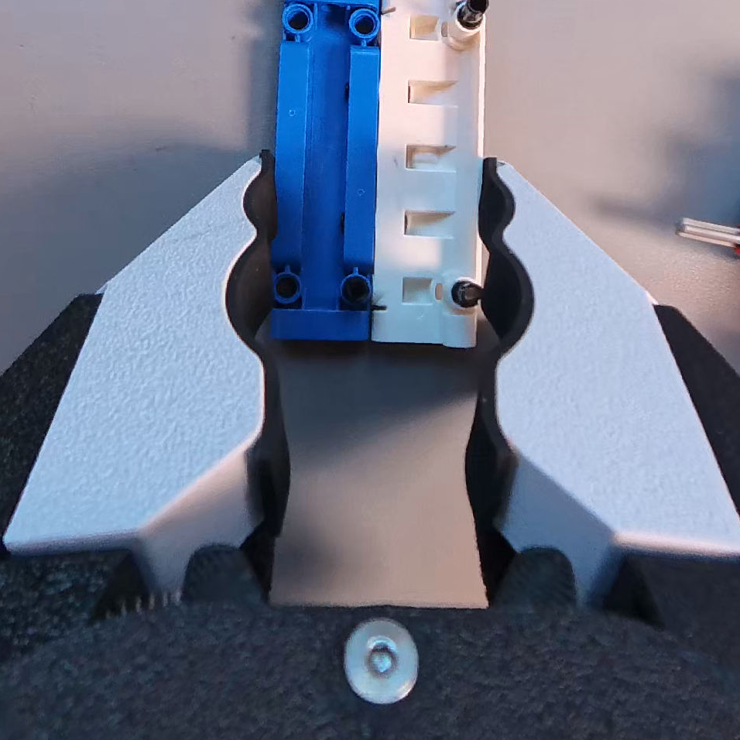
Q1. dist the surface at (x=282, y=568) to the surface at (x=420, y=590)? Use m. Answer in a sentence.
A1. In the real scene, the surface at (x=282, y=568) and the surface at (x=420, y=590) are separated by 0.03 m, point to point.

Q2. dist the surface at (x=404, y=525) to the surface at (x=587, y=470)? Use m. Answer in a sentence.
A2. In the real scene, the surface at (x=404, y=525) and the surface at (x=587, y=470) are separated by 0.09 m, point to point.

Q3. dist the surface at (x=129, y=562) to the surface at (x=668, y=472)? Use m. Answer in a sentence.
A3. In the real scene, the surface at (x=129, y=562) and the surface at (x=668, y=472) are separated by 0.06 m, point to point.

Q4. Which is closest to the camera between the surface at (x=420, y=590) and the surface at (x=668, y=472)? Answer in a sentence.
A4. When the surface at (x=420, y=590) and the surface at (x=668, y=472) are compared by distance to the camera, the closer is the surface at (x=668, y=472).

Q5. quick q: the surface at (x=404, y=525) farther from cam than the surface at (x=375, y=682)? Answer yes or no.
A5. yes

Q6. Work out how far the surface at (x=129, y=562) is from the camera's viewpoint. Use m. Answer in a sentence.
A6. In this image, the depth of the surface at (x=129, y=562) is roughly 0.07 m.

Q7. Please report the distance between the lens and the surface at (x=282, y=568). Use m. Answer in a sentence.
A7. The photo places the surface at (x=282, y=568) at a depth of 0.16 m.

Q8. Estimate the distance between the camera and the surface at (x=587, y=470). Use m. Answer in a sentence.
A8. The camera sees the surface at (x=587, y=470) at a depth of 0.07 m.

